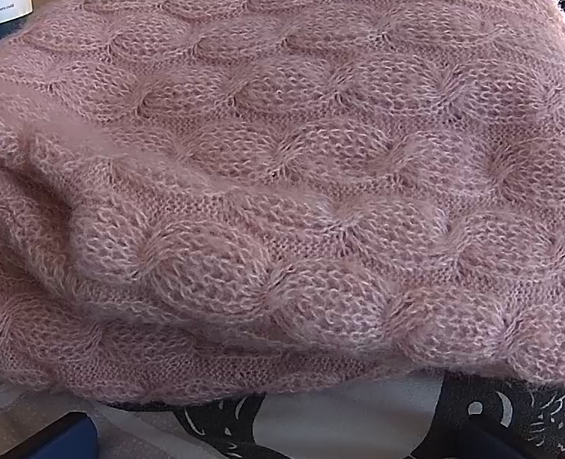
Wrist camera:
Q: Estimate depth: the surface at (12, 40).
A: 6.0 in
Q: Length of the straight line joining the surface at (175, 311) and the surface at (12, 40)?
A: 4.2 in
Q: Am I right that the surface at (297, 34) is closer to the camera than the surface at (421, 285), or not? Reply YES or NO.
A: NO
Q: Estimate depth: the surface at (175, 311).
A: 4.5 in
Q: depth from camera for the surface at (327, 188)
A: 5.1 in
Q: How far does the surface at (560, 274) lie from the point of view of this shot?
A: 4.7 in
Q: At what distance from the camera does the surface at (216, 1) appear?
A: 6.5 in
